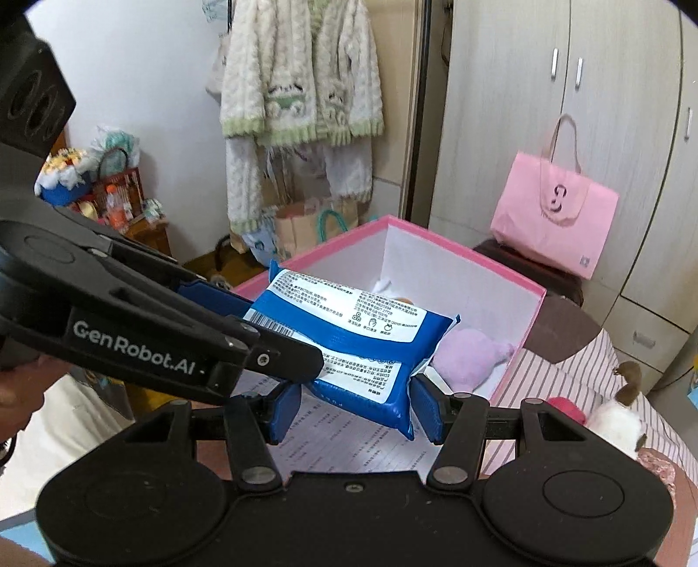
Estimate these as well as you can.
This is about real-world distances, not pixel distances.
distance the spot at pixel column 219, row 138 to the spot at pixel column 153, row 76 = 18.4 inches.
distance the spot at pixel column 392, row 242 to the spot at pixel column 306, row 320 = 10.0 inches.
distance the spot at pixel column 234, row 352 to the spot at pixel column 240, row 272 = 63.6 inches.
